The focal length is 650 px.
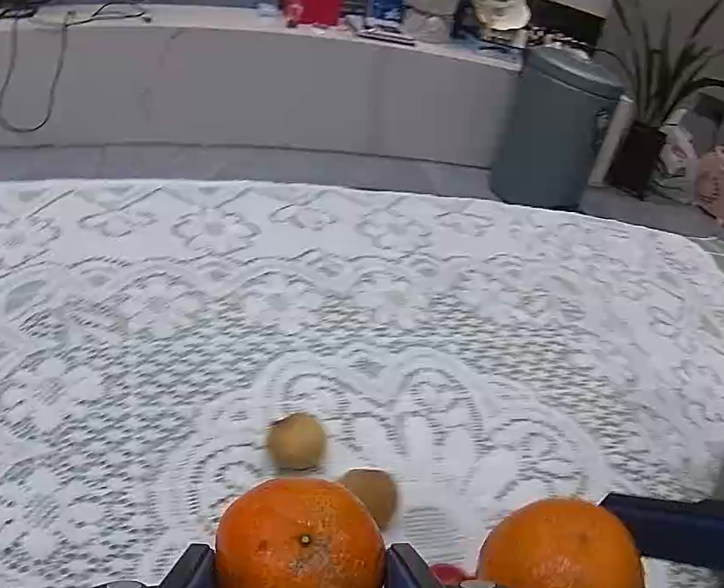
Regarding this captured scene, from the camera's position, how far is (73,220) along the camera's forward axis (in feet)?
1.40

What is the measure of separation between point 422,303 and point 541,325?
3.43 inches

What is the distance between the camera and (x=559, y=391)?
384 mm

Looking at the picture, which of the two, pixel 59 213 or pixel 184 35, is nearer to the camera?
pixel 59 213

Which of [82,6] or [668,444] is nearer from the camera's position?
[668,444]

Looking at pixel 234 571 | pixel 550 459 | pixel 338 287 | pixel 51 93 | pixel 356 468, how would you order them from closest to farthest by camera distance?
pixel 234 571 → pixel 356 468 → pixel 550 459 → pixel 338 287 → pixel 51 93

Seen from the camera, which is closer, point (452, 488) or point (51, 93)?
point (452, 488)

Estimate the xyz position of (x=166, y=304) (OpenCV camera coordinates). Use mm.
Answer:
(-115, 4, 372)

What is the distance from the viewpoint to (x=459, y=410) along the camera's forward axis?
13.81 inches

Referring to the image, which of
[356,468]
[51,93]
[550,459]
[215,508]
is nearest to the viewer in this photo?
[215,508]

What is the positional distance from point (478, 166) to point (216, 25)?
784 mm

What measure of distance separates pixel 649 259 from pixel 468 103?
3.731ft

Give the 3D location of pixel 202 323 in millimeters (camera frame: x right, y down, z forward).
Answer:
(-92, 16, 365)

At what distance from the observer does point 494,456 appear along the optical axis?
12.92 inches

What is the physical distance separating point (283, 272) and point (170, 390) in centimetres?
13.2

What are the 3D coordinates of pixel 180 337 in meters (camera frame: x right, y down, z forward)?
(-0.101, 0.023, 0.352)

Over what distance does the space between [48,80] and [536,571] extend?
1486 millimetres

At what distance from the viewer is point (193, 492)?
0.27 meters

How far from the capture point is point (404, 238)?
49.2 cm

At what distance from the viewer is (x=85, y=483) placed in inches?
10.21

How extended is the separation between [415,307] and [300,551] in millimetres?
296

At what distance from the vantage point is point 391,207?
52.9cm

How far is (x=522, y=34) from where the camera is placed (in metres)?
1.68
